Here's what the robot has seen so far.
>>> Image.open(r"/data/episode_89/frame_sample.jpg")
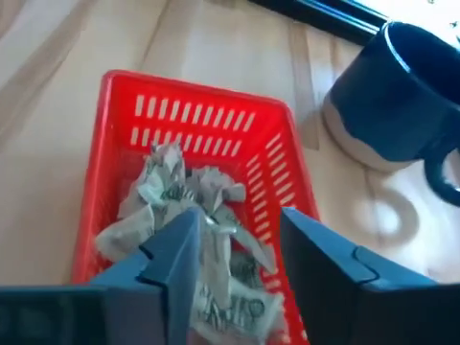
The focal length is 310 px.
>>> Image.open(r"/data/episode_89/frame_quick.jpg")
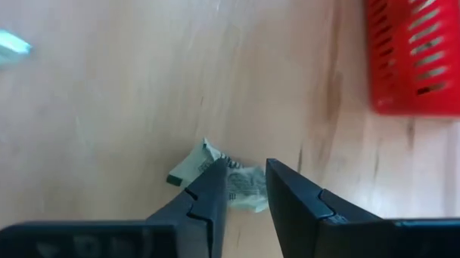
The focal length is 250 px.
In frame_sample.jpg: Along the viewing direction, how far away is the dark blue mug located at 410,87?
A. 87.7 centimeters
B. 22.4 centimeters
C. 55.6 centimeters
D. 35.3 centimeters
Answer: B
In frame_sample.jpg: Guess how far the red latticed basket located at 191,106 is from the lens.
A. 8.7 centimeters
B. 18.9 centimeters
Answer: B
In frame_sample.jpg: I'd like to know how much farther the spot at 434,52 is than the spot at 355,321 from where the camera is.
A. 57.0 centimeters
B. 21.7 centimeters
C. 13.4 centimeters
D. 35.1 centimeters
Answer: B
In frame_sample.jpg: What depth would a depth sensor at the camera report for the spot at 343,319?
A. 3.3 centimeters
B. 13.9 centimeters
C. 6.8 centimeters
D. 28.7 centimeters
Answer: C
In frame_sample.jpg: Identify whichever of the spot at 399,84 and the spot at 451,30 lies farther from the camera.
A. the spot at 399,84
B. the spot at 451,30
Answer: B
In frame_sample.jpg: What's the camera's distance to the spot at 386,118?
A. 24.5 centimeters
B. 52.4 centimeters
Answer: A
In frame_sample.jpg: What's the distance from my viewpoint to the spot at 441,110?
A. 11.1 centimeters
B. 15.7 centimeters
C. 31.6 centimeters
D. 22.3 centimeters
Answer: D
